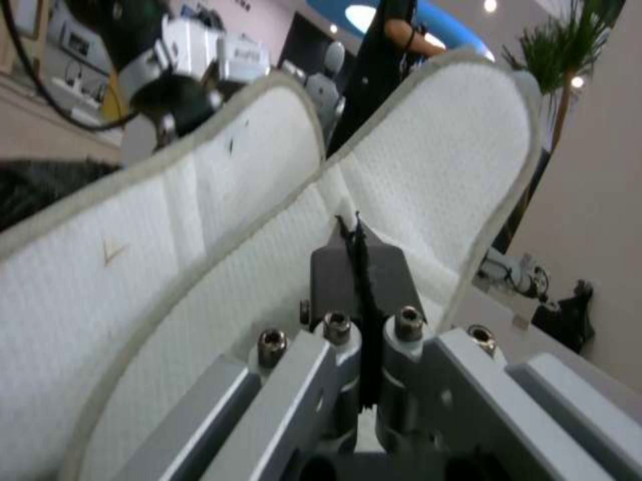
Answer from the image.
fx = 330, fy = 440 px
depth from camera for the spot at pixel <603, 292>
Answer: 1.469 m
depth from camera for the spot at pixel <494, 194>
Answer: 0.190 m
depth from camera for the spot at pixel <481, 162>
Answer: 0.191 m
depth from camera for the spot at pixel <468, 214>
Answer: 0.189 m
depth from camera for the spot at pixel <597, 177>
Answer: 1.645 m
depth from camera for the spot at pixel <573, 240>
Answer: 1.676 m
